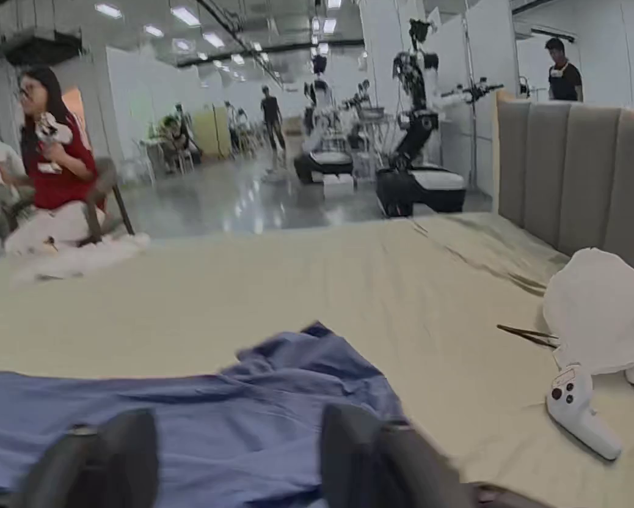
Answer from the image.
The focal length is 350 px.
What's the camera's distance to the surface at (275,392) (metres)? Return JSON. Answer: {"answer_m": 0.405}
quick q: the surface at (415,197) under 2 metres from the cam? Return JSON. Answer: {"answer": false}
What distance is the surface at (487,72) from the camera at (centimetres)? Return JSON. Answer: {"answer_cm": 258.4}
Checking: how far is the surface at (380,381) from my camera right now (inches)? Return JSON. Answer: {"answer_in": 16.3}
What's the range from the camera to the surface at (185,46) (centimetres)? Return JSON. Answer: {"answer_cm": 652.1}
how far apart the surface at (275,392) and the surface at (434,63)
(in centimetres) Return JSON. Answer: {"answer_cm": 250.8}
